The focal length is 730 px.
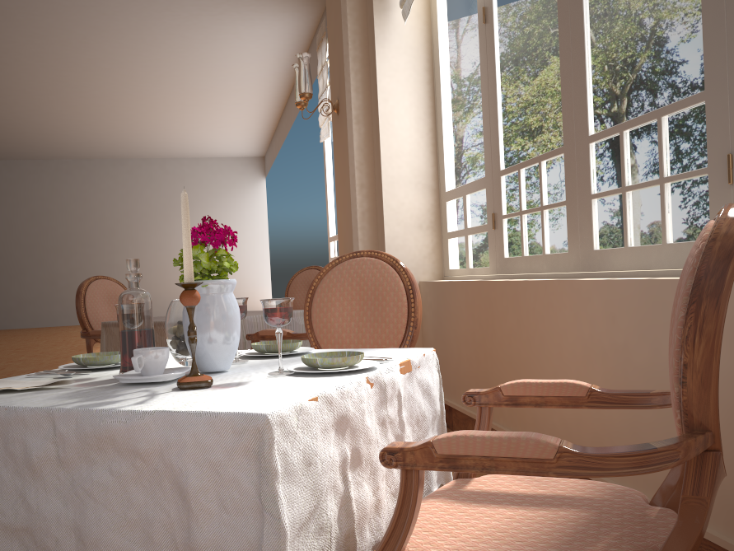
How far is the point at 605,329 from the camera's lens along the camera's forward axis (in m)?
2.30

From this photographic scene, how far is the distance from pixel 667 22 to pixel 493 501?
1.60 metres

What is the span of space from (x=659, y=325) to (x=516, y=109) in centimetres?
155

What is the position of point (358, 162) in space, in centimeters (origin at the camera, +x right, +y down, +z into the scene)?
(-5, -69, 448)

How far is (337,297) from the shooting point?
7.51 ft

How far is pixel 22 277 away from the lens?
1749 cm

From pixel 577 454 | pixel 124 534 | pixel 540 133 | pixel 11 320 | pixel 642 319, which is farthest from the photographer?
pixel 11 320

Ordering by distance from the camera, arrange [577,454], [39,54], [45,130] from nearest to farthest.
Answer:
1. [577,454]
2. [39,54]
3. [45,130]

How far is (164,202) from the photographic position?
18.2 metres

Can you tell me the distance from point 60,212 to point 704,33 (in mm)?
17755

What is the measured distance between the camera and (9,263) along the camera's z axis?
1744 cm

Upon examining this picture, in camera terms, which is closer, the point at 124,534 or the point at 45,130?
the point at 124,534

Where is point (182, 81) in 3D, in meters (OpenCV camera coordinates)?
(-2.87, -3.01, 11.47)

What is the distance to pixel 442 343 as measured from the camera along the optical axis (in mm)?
3970

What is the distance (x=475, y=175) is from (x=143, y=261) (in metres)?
15.5

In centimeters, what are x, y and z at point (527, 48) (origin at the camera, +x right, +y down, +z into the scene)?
(69, -97, 313)

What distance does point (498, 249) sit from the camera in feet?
11.6

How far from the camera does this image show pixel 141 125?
14418 millimetres

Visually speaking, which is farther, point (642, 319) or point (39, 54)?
point (39, 54)

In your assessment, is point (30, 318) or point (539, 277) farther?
point (30, 318)

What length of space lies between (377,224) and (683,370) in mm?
3573

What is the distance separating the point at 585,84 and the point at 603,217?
0.49m

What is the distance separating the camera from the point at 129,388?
4.09ft
